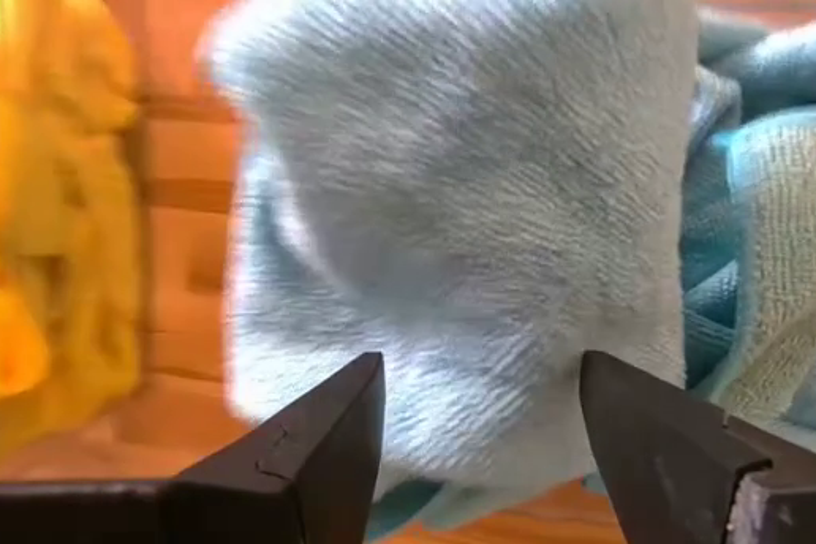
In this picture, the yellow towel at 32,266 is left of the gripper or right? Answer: left
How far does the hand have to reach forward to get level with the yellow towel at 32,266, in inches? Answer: 4in
